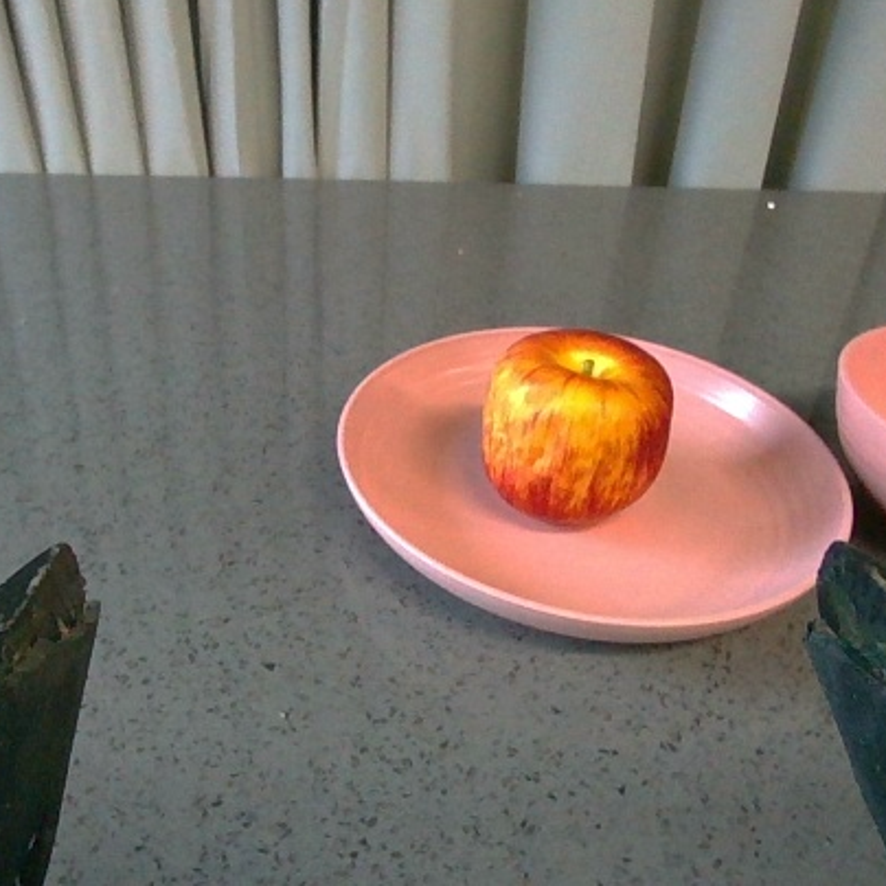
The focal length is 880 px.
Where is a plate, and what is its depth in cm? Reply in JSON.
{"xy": [709, 560], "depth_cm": 32.0}
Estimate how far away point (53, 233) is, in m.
0.631
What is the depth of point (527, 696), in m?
0.269
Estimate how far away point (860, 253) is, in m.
0.603
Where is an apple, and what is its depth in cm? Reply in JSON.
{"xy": [577, 422], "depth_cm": 29.9}
